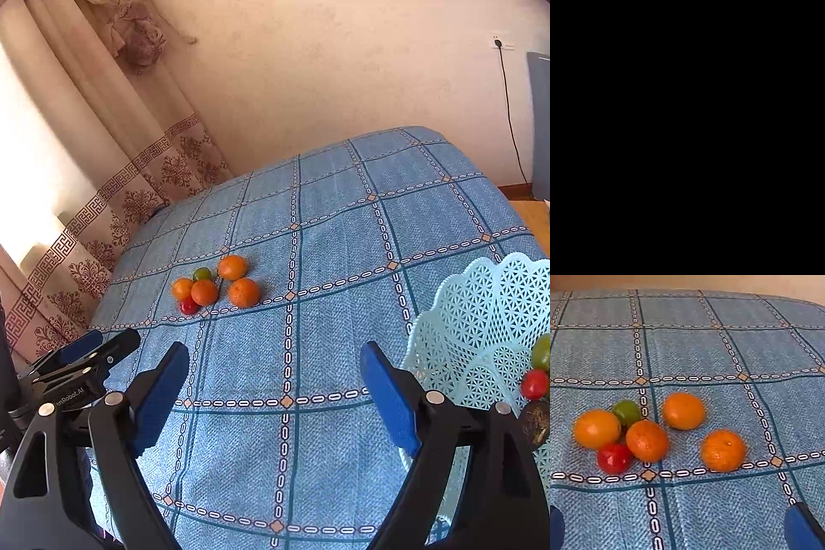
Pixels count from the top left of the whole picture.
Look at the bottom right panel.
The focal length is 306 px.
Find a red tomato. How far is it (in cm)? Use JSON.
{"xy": [614, 457], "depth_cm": 25.3}
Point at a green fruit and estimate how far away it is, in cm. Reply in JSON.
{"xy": [626, 411], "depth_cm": 28.8}
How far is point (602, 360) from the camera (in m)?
0.371
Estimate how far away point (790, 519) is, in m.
0.107
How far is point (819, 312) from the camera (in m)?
0.552
